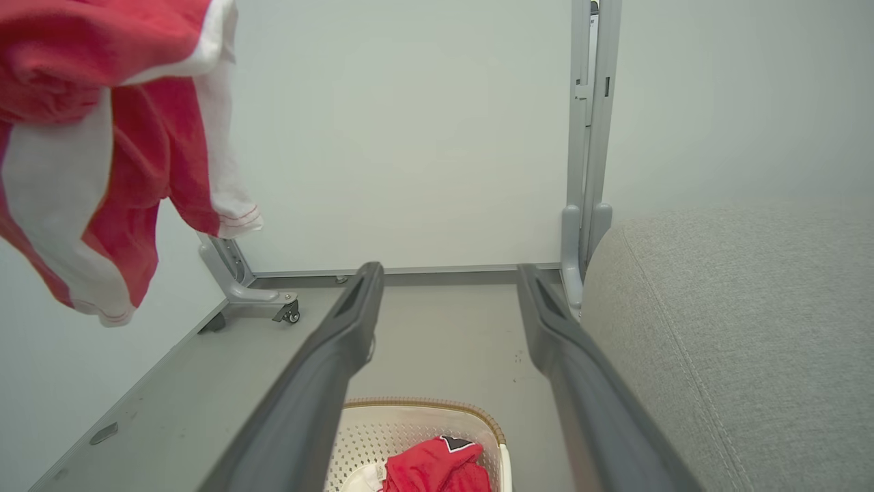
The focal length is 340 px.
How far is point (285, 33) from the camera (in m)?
0.685
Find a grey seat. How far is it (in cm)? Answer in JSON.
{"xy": [729, 291], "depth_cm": 31.4}
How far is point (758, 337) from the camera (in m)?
0.266
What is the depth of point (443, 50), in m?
0.657
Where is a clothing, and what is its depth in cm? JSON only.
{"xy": [435, 467], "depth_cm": 45.7}
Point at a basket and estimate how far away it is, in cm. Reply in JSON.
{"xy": [386, 424], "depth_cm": 51.5}
